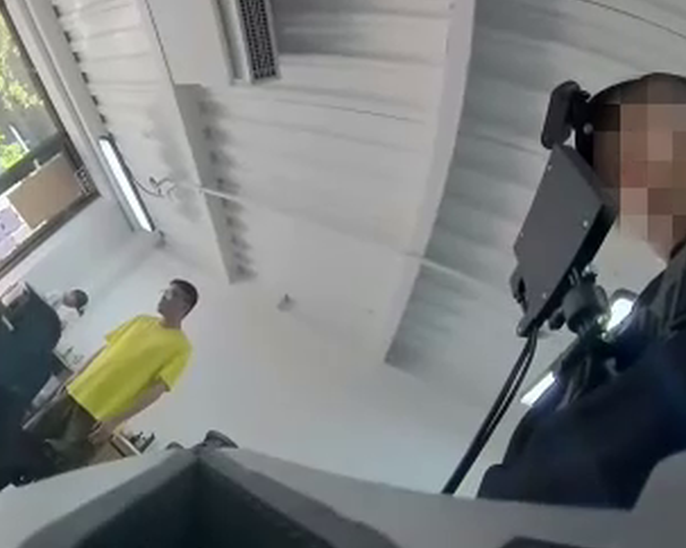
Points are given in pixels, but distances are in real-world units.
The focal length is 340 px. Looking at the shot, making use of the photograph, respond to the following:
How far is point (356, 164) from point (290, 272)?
206.6cm

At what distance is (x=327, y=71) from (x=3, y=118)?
4492 mm

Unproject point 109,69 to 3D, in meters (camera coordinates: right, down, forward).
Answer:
(-2.670, -2.662, 3.178)

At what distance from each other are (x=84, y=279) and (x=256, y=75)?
4.927 metres

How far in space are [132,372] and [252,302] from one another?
3132 millimetres

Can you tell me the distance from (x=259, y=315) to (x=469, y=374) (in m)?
2.950

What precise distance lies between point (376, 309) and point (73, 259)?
4875 mm

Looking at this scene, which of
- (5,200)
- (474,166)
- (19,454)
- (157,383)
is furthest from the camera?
(5,200)

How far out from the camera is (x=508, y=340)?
3741 mm

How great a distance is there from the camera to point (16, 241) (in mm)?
3673

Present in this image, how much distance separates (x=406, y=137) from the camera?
2.680 metres

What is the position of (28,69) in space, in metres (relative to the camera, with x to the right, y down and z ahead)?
(-4.076, -3.043, 2.947)

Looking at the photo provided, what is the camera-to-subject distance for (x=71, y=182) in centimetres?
431.7

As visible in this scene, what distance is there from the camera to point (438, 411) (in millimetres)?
4577

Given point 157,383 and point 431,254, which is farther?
point 431,254

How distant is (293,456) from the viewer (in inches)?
152.59

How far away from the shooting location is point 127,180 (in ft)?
12.236

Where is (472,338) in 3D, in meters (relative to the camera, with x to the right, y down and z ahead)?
(1.444, 0.695, 3.980)

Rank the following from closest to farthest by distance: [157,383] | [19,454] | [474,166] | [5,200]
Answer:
[19,454] < [157,383] < [474,166] < [5,200]

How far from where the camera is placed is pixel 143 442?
344.4 cm

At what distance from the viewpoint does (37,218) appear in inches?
153.96

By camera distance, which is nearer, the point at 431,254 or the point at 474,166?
the point at 474,166

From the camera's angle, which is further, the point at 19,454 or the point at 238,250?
the point at 238,250
